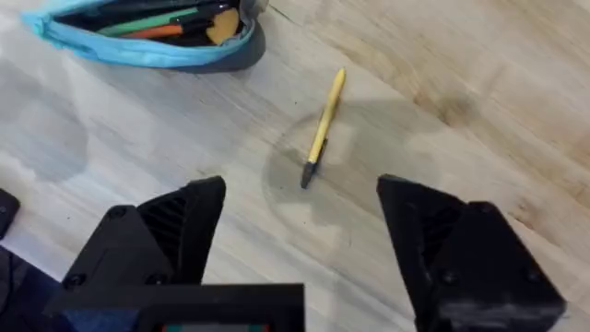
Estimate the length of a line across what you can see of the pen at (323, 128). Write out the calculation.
Actual size ≈ 14.8 cm
Edges: (304, 188), (343, 68)
Size in pixels = √((343 − 304)² + (188 − 68)²) = 126 px
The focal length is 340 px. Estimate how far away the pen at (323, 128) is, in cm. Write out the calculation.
Depth = focal length × actual size ÷ size in pixels = 340 × 14.8 ÷ 126 = 39.9 cm
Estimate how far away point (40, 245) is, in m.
0.449
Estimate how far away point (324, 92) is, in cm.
39.5
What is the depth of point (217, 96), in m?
0.404
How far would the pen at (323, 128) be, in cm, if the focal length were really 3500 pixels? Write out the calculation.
Depth = focal length × actual size ÷ size in pixels = 3500 × 14.8 ÷ 126 = 411.1 cm
